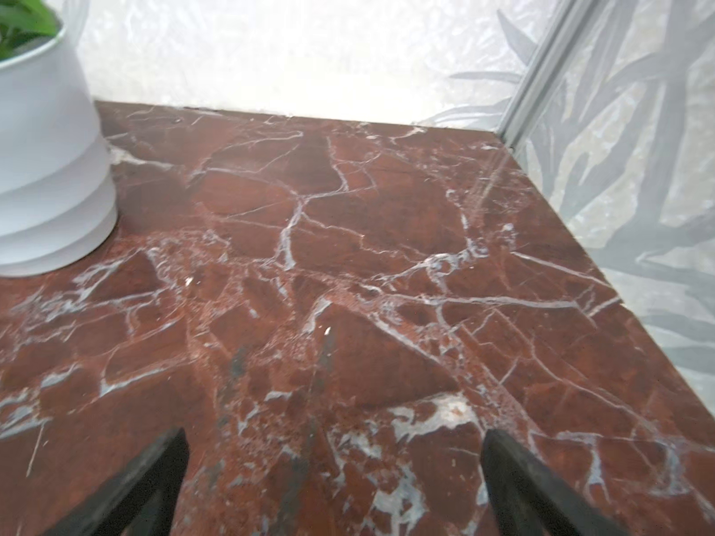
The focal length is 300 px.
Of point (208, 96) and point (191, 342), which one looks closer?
point (191, 342)

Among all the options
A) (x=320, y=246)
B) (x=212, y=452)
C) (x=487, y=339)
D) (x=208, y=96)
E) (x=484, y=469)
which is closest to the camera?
(x=484, y=469)

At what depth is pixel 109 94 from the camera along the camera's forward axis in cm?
35.0

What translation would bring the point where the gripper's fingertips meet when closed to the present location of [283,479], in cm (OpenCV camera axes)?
(-2.7, 4.6, 5.1)

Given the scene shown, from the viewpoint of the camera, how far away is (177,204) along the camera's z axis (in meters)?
0.243

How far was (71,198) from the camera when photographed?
0.532 ft

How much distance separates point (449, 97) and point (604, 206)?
224 mm

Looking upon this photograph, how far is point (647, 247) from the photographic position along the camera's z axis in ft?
1.035

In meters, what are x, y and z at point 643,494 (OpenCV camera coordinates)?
(0.152, 0.114, 0.176)

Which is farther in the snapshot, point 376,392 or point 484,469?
point 376,392

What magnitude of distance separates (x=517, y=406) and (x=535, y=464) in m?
0.131

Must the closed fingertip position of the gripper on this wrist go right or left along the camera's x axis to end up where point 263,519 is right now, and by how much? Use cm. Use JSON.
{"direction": "left", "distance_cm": 3.4}

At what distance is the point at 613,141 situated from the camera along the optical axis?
1.139 feet

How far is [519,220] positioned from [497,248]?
54 millimetres

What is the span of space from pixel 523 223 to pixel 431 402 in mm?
208

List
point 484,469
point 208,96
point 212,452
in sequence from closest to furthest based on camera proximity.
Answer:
point 484,469 → point 212,452 → point 208,96

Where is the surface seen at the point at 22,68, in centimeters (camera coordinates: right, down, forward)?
(-14.3, -8.0, 11.7)

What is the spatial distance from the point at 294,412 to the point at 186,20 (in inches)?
15.67

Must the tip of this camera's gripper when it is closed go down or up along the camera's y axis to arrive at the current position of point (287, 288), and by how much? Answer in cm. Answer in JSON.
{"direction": "up", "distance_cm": 3.7}

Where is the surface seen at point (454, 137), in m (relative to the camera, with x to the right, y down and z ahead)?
(0.121, -0.156, 0.402)

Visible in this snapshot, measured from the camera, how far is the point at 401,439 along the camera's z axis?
167 mm

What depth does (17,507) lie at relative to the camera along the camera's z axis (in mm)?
117

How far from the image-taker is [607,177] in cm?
35.1

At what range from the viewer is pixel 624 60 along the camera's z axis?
33.7 centimetres

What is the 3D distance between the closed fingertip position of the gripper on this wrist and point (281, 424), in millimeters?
78

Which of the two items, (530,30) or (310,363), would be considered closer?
(310,363)

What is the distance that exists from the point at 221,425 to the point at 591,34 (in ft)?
1.683
